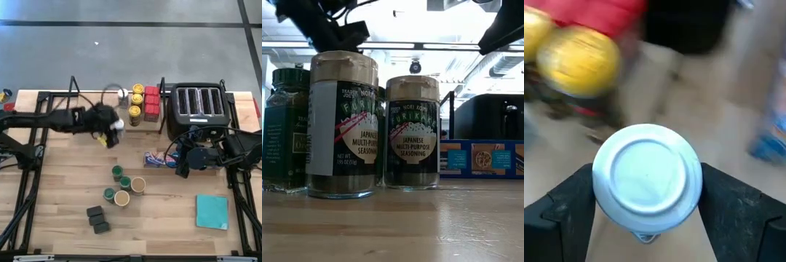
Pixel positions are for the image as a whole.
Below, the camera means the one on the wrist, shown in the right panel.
Determine whether the white-lidded spice jar @ (647, 178) is narrower than 31 millimetres. True or false?
False.
